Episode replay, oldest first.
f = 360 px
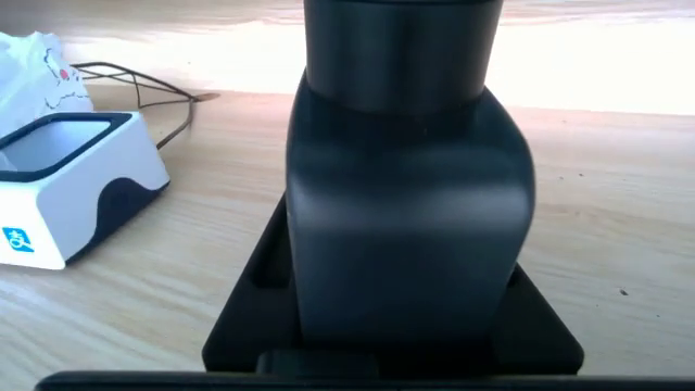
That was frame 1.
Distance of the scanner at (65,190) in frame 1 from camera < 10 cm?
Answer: no
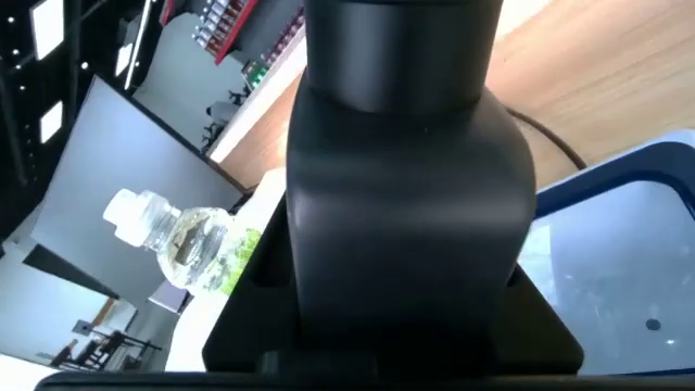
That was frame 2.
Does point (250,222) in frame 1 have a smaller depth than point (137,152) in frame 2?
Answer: yes
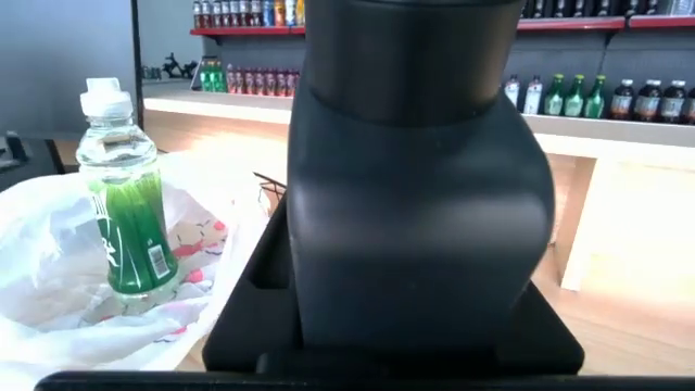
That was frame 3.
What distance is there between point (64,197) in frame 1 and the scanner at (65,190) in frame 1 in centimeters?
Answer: 0.4 cm
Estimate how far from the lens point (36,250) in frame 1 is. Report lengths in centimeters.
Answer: 21.4 cm
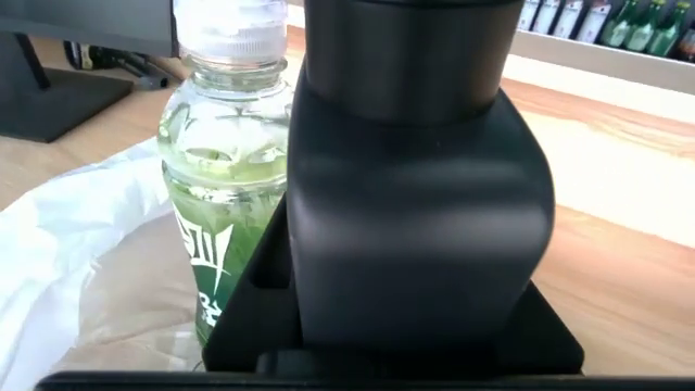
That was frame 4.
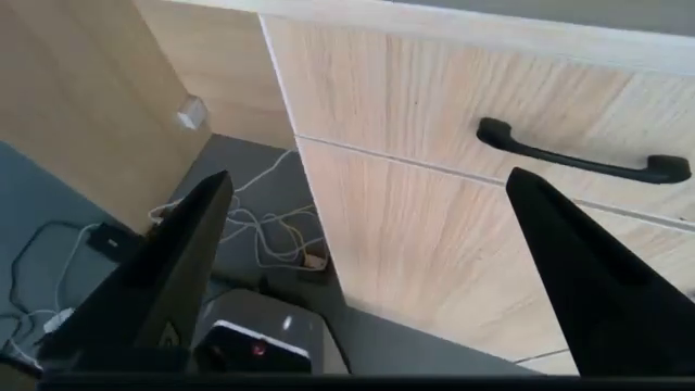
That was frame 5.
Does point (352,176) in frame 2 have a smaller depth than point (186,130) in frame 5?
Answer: yes
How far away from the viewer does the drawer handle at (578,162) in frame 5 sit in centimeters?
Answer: 22.9 cm
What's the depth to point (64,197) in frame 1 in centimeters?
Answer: 21.3 cm
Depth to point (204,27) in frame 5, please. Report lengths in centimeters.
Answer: 100.7 cm
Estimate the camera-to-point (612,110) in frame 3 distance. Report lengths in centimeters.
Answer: 152.4 cm
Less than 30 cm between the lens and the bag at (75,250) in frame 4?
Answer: yes
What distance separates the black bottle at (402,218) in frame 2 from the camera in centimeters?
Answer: 5.0 cm
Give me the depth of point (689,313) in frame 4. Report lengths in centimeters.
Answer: 32.9 cm
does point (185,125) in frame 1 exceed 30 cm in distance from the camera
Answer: yes
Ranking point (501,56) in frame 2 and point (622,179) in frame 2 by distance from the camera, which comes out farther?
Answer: point (501,56) in frame 2
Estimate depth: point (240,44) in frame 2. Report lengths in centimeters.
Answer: 210.4 cm
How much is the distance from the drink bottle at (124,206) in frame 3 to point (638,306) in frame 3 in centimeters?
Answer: 54.7 cm
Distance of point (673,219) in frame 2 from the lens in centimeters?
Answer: 12.4 cm
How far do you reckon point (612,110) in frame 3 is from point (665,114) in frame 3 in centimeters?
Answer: 17.3 cm
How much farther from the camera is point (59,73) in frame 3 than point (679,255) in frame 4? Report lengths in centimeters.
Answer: 26.6 cm
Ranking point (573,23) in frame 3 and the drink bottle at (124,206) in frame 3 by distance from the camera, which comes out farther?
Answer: point (573,23) in frame 3
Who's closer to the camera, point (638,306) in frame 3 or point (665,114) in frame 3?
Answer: point (638,306) in frame 3
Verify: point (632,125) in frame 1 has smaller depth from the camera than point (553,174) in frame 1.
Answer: no
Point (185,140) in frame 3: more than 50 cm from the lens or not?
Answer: yes
